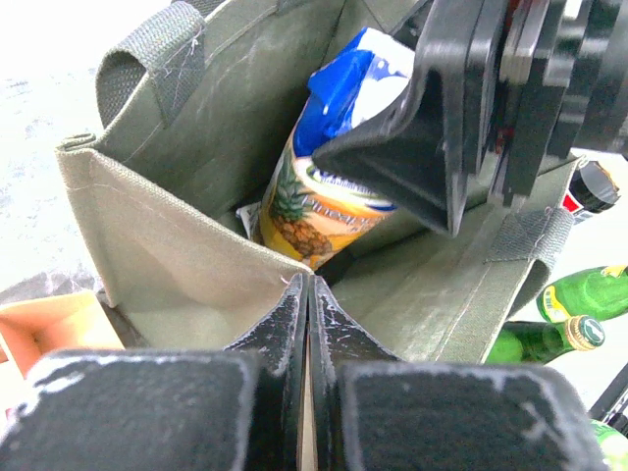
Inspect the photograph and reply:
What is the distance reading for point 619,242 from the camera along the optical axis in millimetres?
660

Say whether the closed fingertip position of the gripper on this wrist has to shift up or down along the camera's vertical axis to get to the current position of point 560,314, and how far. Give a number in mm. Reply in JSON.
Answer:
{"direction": "down", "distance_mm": 85}

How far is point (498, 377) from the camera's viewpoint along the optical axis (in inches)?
1.35

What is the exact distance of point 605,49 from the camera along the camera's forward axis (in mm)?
99

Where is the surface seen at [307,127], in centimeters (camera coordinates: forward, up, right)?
(20.2, 5.8, -0.3)

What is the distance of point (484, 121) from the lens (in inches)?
4.19

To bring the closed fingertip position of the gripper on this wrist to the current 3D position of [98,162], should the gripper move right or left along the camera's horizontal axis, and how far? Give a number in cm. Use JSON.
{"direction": "left", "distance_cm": 9.1}

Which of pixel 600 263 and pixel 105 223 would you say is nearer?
pixel 105 223

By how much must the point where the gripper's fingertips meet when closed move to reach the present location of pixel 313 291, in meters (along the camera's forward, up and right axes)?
(-0.018, 0.000, -0.001)

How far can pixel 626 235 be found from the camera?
668 mm

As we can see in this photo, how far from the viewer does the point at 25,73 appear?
44.3 cm

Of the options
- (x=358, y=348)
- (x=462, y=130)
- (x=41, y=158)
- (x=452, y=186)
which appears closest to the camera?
(x=358, y=348)

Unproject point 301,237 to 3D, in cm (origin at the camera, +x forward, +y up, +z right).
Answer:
(26.0, 0.0, -0.8)

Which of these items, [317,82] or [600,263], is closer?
[317,82]

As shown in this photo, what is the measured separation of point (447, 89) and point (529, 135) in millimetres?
42

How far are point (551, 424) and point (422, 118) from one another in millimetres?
108

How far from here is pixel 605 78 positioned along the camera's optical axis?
106mm

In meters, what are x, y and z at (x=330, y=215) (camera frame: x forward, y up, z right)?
(0.231, 0.014, 0.010)

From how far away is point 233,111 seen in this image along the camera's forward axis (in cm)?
27.4

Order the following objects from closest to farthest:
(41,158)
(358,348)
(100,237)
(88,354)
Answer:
(88,354)
(358,348)
(100,237)
(41,158)

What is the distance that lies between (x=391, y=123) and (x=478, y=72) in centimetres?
5.0

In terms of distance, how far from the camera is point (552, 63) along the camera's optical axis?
0.093 metres

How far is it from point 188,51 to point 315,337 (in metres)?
0.159

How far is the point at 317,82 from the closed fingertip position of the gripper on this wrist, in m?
0.110

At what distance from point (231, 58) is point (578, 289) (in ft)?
1.693

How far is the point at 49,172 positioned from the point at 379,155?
396 millimetres

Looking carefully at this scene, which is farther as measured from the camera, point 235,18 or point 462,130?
point 235,18
